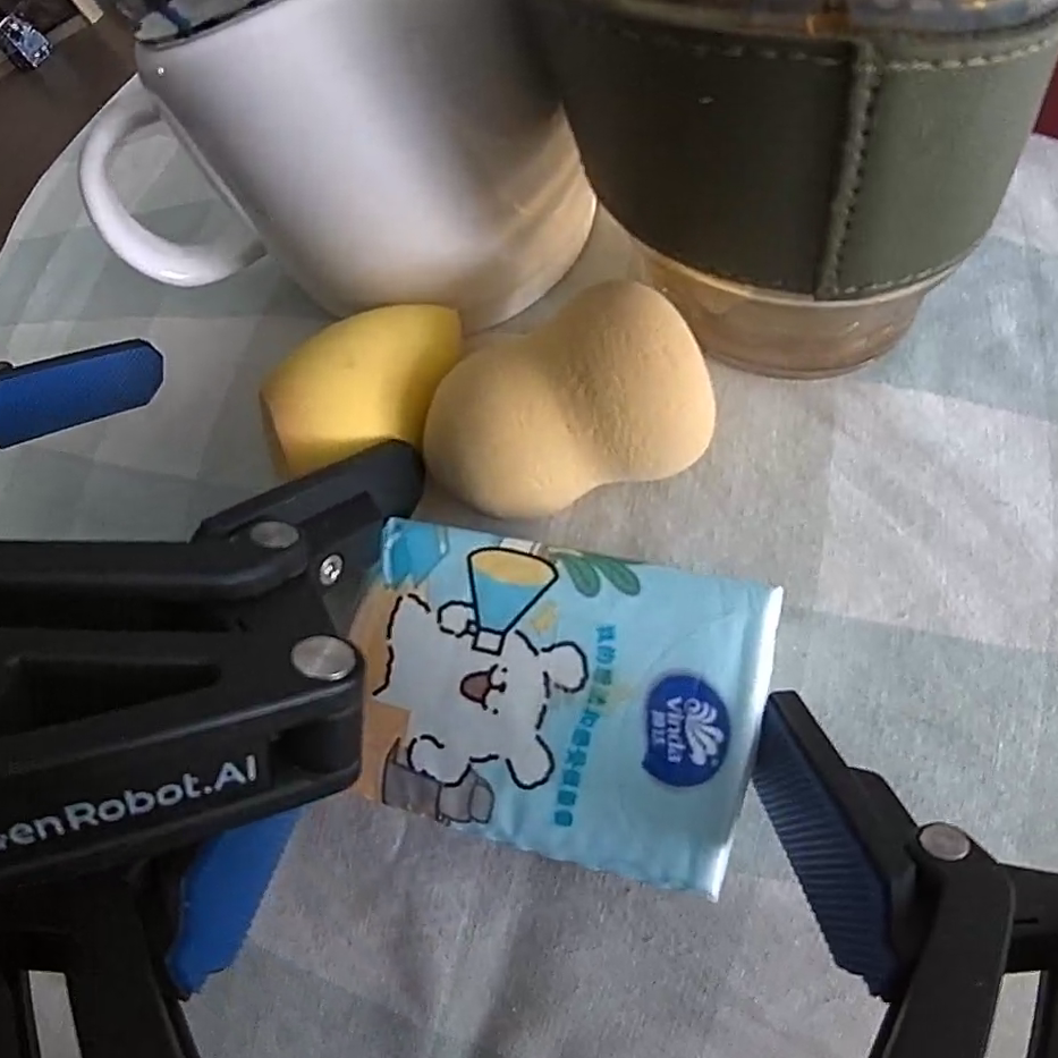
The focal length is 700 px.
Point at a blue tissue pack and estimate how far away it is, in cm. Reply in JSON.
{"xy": [556, 702], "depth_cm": 10.7}
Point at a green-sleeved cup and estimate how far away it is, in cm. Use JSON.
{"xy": [801, 47], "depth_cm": 5.9}
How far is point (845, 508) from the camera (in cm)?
13.1
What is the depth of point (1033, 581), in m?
0.115
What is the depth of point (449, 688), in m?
0.111
